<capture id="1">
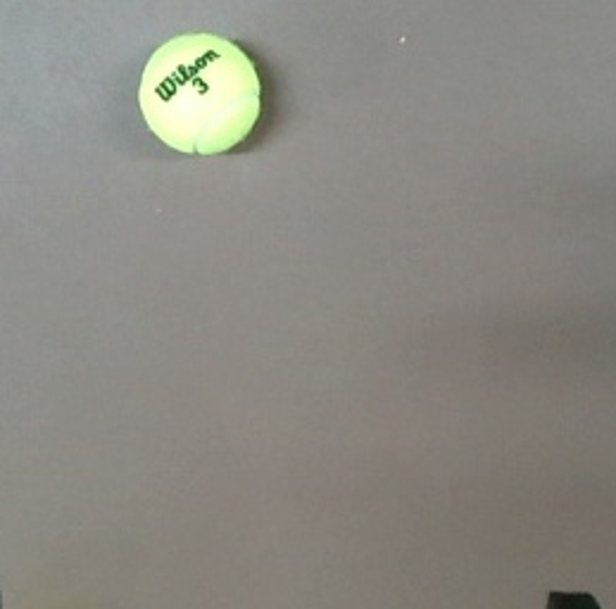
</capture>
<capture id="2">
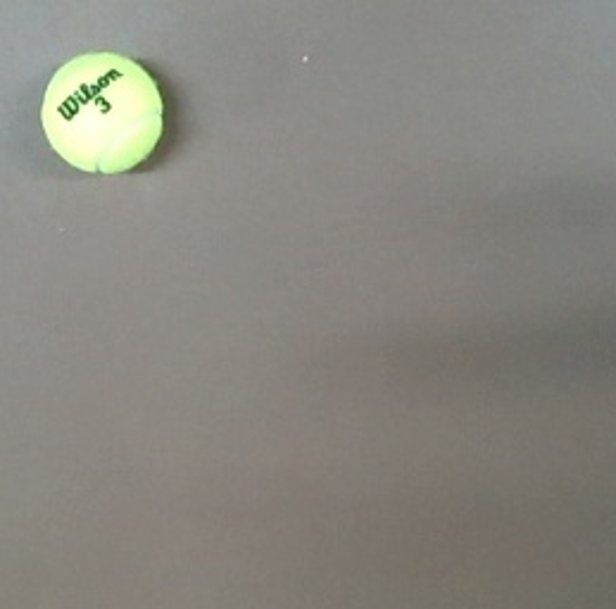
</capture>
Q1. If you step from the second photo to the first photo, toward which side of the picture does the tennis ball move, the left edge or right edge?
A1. right edge

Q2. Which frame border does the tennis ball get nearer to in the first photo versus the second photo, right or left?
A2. right

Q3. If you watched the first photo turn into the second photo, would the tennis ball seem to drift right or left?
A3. left

